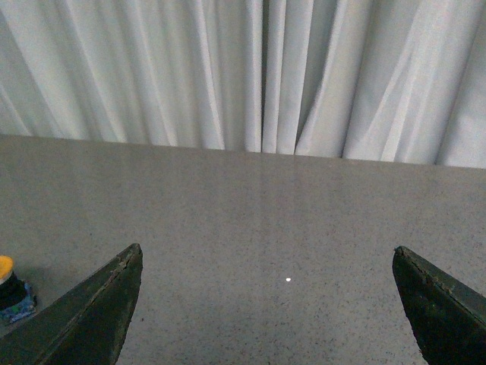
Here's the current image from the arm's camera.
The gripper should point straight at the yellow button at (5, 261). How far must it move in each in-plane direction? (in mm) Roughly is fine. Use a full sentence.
Centering the claw on the yellow button at (5, 261) means moving it 273 millimeters left and 170 millimeters down.
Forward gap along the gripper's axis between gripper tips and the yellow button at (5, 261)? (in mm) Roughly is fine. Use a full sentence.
Counting only the direction the gripper points, the yellow button at (5, 261) is ahead of the jaw tips by 169 millimeters.
